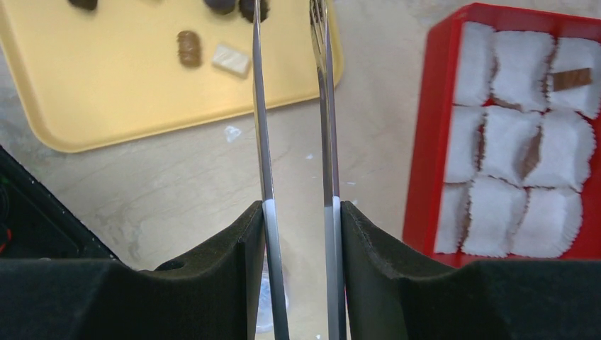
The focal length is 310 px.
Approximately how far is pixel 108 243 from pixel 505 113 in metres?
0.447

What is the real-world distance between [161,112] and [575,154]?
0.449 meters

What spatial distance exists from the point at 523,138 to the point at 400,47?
16.8cm

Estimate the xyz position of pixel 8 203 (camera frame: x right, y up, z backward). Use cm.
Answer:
(-29.0, -2.8, -29.6)

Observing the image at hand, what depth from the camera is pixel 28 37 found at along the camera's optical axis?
0.946 ft

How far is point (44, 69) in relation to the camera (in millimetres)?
293

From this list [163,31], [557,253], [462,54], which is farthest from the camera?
[557,253]

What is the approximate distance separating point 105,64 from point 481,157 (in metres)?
0.397

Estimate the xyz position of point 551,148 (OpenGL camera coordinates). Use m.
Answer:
(0.271, 0.030, -0.337)

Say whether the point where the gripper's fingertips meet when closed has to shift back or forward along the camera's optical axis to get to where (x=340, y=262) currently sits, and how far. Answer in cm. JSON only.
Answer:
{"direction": "back", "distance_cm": 2.7}

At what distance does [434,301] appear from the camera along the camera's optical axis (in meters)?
0.046

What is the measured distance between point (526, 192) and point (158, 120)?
409 mm

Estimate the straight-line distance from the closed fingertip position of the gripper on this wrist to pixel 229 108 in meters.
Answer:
0.199

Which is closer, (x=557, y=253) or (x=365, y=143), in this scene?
(x=365, y=143)

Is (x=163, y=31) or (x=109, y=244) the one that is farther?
(x=109, y=244)

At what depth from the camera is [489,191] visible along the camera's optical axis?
341mm

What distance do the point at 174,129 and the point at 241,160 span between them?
72mm

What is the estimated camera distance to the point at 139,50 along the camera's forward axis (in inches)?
11.76

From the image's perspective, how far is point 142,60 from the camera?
30.0 centimetres

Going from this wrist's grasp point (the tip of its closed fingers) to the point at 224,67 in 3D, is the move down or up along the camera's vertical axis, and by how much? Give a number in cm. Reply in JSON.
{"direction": "up", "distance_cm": 12.0}

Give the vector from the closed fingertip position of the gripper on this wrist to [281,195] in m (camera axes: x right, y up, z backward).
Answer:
(-0.026, -0.006, -0.184)

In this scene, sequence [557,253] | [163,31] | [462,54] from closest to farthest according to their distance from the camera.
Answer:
[163,31] → [462,54] → [557,253]

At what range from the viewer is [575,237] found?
349 millimetres

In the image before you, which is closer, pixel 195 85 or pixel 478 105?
pixel 195 85

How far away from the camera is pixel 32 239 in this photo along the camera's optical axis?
0.307m

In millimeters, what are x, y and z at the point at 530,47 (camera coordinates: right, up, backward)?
(236, 134, -320)

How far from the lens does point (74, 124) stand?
0.987 ft
